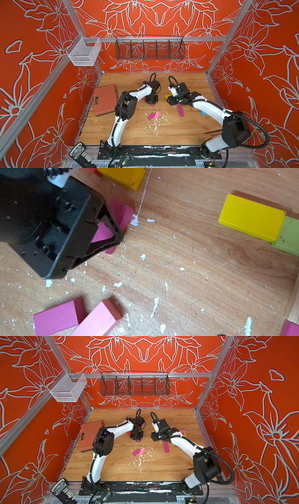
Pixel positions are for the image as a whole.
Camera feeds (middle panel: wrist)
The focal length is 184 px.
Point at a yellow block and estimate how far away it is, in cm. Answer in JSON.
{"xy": [251, 216], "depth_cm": 19.3}
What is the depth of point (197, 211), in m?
0.222
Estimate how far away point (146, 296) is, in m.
0.222
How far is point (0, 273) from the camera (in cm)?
27.6
